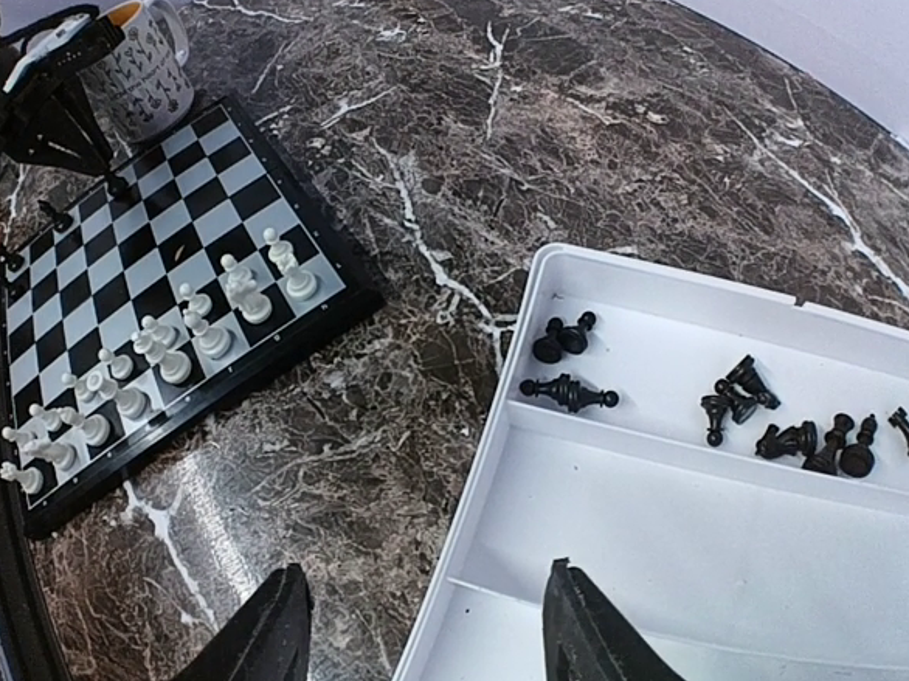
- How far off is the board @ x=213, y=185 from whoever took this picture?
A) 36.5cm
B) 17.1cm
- A
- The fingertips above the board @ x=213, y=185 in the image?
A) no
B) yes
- A
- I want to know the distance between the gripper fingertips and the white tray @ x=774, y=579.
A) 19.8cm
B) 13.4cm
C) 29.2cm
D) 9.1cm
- A
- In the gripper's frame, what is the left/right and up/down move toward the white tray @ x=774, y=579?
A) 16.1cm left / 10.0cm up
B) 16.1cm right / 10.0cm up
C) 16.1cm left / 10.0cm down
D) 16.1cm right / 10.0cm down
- D
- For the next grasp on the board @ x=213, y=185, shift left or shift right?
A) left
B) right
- A
